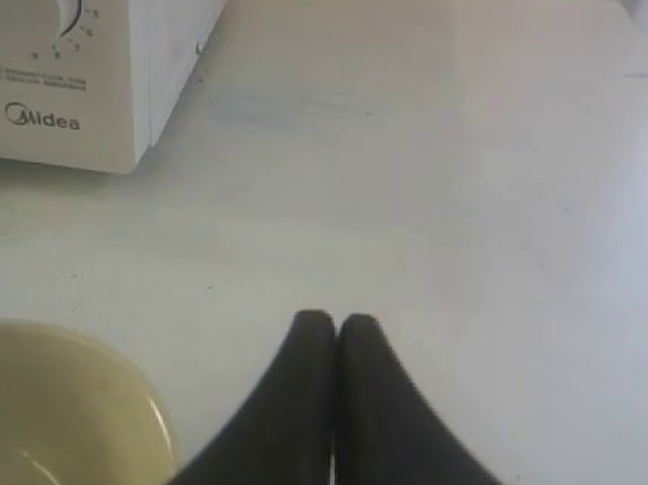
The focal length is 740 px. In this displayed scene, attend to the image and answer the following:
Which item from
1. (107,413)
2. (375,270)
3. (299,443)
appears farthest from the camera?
(375,270)

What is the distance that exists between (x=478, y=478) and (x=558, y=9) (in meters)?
0.66

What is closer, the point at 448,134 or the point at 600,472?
the point at 600,472

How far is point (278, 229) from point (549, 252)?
5.59 inches

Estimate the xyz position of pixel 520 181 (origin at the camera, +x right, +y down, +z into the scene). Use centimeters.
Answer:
(11.7, -3.6, 43.8)

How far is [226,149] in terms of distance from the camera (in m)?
0.44

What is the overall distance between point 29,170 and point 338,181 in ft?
0.55

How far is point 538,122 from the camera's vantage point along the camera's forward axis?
494 mm

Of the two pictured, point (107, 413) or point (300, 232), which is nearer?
point (107, 413)

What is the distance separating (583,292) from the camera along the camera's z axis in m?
0.37

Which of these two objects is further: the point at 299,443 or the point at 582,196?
the point at 582,196

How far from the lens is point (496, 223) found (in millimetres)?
404

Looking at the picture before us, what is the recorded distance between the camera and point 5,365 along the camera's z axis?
27.4 cm

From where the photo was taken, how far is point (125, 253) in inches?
14.30

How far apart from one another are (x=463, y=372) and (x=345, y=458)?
24.1 centimetres

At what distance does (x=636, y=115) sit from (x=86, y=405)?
0.42 m

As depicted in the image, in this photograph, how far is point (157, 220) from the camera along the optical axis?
0.38m

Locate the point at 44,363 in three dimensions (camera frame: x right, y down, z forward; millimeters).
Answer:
(-99, 42, 272)

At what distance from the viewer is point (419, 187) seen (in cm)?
42.5

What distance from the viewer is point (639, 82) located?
55.6 cm

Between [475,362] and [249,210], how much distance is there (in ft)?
0.47

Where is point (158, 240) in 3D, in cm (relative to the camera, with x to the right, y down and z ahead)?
(-8.2, -0.1, 37.3)

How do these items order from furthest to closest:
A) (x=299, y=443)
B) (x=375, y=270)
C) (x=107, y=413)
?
(x=375, y=270), (x=107, y=413), (x=299, y=443)
